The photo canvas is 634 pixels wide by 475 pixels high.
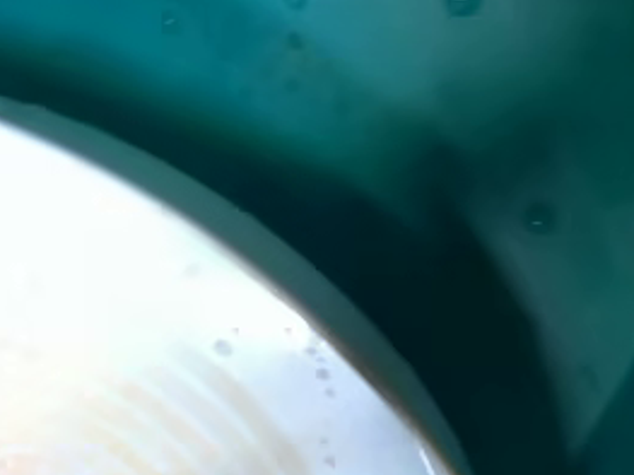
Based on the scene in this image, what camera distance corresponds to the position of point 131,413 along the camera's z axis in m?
0.14

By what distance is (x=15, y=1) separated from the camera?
0.390ft

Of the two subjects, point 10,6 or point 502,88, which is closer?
point 502,88

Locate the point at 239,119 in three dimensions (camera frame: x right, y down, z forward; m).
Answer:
(-0.010, -0.017, 0.114)

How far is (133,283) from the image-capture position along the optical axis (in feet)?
0.41

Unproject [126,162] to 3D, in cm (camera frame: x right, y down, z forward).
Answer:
(-2.5, -1.0, 11.5)

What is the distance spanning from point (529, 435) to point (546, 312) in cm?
2.3

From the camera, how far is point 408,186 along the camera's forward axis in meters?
0.11

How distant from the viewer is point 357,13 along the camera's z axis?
101 millimetres

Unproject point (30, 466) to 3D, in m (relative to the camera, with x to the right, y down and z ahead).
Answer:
(-0.052, 0.043, 0.156)

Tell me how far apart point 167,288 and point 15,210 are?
0.03 meters

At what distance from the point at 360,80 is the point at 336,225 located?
22 millimetres

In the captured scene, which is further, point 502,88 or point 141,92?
point 141,92

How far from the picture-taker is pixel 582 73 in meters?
0.09

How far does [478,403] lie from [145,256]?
5.5cm

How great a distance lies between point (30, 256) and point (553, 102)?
8.4 centimetres

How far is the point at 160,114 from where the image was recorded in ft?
0.39

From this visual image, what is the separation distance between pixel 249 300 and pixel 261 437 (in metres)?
0.03

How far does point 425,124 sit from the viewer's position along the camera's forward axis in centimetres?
10.4

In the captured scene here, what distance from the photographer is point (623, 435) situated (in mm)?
113
